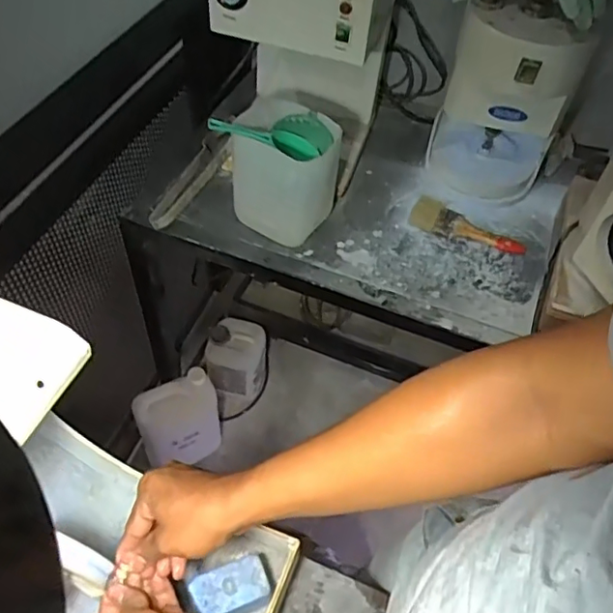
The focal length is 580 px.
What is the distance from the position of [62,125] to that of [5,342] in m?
0.882

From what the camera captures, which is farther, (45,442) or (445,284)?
(445,284)

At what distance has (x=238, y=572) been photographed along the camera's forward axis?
23.37 inches

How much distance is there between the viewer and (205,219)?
96.9cm

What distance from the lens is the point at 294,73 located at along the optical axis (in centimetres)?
104.9

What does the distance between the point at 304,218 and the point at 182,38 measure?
43.5cm

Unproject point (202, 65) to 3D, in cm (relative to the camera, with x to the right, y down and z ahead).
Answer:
(-19.8, -45.9, 110.3)

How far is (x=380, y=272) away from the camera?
0.940 metres

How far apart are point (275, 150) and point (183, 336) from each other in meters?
0.722

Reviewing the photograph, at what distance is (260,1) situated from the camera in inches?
31.46

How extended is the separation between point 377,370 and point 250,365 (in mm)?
319

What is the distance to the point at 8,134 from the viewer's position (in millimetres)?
1142

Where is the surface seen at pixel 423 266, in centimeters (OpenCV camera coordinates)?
(19.2, -6.5, 94.5)

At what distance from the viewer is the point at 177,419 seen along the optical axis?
1.283 metres

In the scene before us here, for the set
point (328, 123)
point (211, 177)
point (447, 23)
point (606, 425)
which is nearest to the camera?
point (606, 425)

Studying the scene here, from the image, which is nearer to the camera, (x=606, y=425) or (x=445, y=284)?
(x=606, y=425)

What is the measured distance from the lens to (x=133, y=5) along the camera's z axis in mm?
995

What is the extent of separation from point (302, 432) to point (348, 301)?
0.724 meters

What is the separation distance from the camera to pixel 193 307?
4.784 feet

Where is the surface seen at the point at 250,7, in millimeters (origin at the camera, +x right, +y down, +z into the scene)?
(-78, -418, 809)

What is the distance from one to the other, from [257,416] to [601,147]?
3.273 ft

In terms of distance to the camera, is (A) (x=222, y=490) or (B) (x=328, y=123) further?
(B) (x=328, y=123)

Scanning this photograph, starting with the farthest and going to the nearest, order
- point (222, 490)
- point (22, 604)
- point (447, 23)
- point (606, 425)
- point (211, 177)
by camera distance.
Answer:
point (447, 23), point (211, 177), point (222, 490), point (606, 425), point (22, 604)
